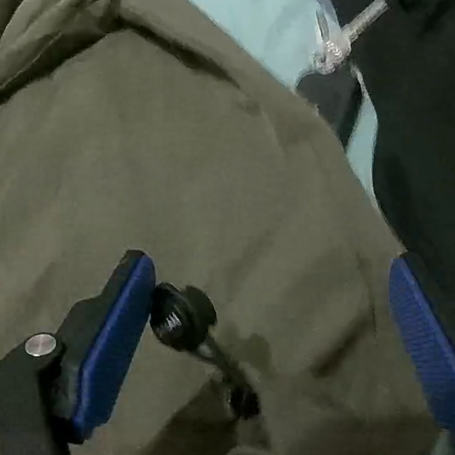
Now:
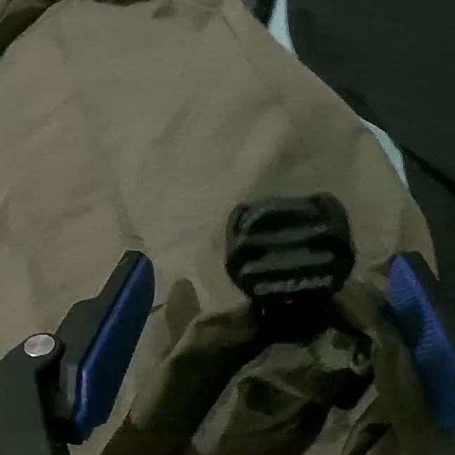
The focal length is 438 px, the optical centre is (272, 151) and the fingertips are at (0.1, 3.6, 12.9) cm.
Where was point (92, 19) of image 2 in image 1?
[153, 67]
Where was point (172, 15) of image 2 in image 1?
[247, 110]
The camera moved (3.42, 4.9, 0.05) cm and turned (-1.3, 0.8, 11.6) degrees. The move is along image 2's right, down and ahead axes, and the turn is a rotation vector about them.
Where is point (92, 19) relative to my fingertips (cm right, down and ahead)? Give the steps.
In image 1: (153, 67)
Lens distortion: too large to triangulate
Depth ≈ 25.5 cm
Right of the camera ≈ -11.6 cm
Down from the camera ≈ -8.5 cm
Offset = (right, down, depth) - fingertips = (-11.6, -8.5, 25.5) - (0.1, 3.6, 12.9) = (-11.7, -12.1, 12.6) cm
Between the fingers? no
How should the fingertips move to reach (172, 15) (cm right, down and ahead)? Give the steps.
In image 1: (247, 110)
Lens distortion: too large to triangulate
Depth ≈ 21.7 cm
Right of the camera ≈ -5.3 cm
Down from the camera ≈ -7.1 cm
Offset = (right, down, depth) - fingertips = (-5.3, -7.1, 21.7) - (0.1, 3.6, 12.9) = (-5.4, -10.7, 8.8) cm
Between the fingers? no
